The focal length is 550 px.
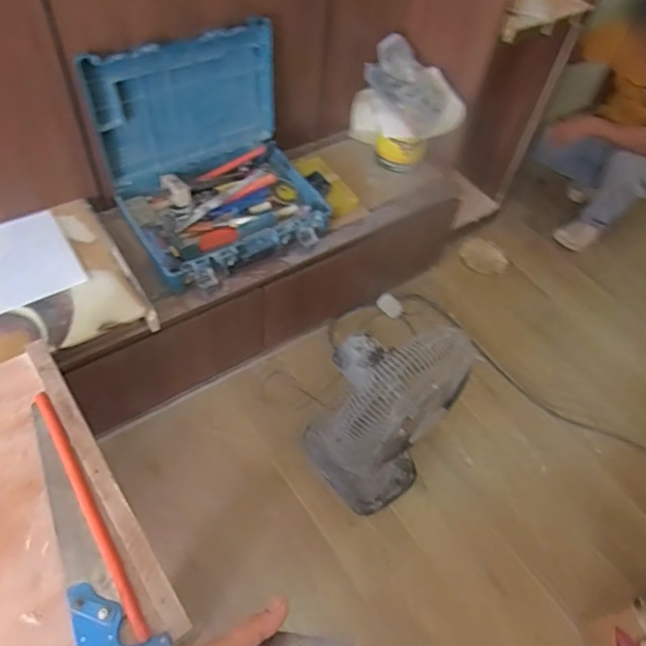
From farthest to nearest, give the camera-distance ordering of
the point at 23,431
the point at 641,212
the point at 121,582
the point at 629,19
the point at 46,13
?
the point at 641,212 > the point at 629,19 > the point at 46,13 > the point at 23,431 > the point at 121,582

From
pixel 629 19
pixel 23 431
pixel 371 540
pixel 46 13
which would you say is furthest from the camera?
pixel 629 19

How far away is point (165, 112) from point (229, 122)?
0.617 feet

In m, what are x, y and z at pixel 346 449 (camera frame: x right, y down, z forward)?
(0.067, 0.350, 1.527)

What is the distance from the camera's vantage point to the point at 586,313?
6.016ft

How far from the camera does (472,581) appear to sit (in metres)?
1.41

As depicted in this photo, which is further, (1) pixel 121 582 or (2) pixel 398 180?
(2) pixel 398 180

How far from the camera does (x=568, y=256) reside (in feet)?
6.77

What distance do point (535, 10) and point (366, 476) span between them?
1344 millimetres

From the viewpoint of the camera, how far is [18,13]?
3.541ft

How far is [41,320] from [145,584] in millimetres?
629

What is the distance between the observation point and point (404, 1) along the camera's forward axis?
5.107ft

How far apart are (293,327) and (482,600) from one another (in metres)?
0.90

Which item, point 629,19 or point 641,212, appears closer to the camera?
point 629,19

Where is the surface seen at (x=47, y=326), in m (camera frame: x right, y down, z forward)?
(-0.585, 0.008, 1.177)

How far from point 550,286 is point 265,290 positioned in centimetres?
108.3

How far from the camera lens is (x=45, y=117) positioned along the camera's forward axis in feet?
4.12

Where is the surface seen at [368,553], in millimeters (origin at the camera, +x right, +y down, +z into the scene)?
(116, 594, 1418)

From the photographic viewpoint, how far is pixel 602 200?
1.99m

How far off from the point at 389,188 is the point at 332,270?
40.2cm

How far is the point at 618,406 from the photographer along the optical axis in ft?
5.38

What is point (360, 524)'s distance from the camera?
145.4 cm

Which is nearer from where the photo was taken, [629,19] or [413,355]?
[413,355]
